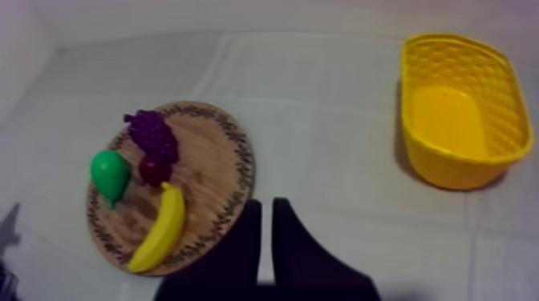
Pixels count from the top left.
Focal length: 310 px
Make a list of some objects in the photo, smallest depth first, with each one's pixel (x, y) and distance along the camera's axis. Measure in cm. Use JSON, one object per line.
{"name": "yellow toy banana", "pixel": [164, 234], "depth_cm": 37.2}
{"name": "yellow plastic basket", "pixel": [465, 120], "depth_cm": 42.7}
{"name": "dark red toy fruit", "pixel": [154, 171], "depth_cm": 43.8}
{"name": "green toy pear", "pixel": [111, 174], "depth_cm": 43.9}
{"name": "round wooden board", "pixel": [215, 170], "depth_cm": 45.2}
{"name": "purple toy grapes", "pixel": [148, 130], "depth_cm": 46.6}

